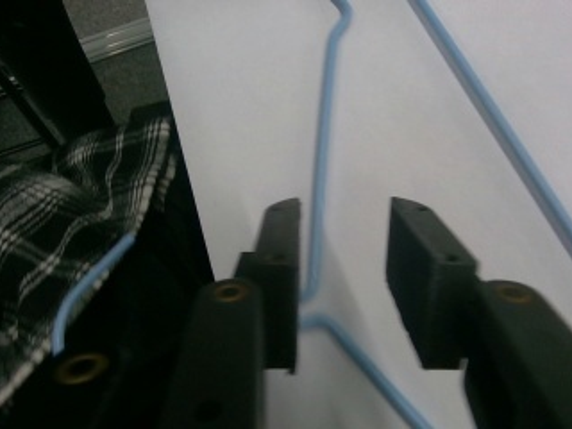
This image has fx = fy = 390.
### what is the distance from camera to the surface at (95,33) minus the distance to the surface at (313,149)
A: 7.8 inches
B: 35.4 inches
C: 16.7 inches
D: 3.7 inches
B: 35.4 inches

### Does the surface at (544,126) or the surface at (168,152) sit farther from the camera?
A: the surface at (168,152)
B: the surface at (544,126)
A: the surface at (168,152)

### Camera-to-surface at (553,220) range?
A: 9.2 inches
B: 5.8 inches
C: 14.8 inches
B: 5.8 inches

